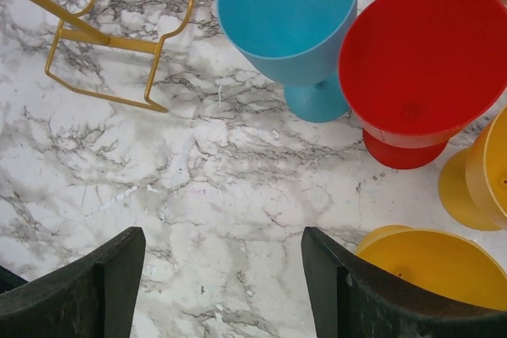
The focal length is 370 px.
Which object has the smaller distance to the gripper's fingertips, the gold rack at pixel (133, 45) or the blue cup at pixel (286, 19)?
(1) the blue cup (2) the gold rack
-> (1) the blue cup
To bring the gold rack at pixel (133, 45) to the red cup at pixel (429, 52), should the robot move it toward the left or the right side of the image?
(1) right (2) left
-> (1) right
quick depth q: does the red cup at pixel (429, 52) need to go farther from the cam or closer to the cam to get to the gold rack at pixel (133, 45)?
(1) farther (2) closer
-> (1) farther
